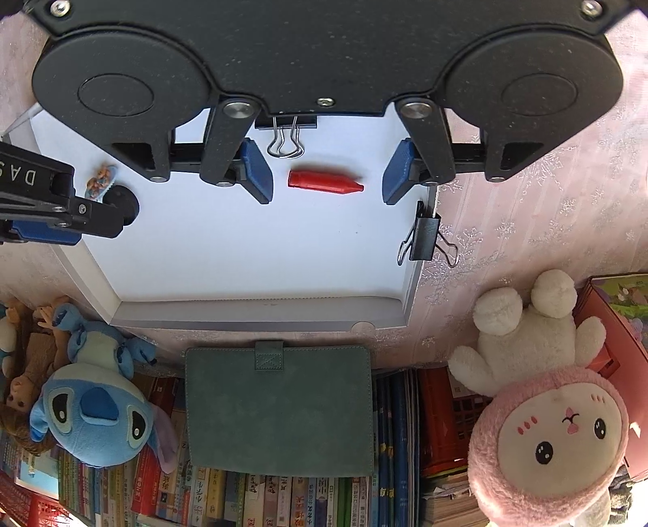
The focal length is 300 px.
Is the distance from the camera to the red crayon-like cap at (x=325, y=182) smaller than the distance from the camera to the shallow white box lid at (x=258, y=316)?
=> Yep
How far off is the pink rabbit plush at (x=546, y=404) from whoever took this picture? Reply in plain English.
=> About 17.7 cm.
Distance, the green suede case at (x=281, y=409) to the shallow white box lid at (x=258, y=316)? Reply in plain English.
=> roughly 11.4 cm
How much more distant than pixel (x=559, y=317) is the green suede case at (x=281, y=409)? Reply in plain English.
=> About 7.4 cm further away.
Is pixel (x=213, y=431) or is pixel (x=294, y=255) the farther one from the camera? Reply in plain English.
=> Pixel (x=213, y=431) lies farther out.
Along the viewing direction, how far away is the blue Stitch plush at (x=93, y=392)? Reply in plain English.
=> I'd say 23.7 cm.
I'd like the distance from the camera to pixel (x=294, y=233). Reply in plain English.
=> 21.5 cm from the camera.
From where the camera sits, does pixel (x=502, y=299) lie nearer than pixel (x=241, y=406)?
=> Yep
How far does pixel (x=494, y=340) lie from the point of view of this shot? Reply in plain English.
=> It's about 25.2 cm away.
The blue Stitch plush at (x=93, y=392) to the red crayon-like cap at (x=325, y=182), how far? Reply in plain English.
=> 31.9 cm
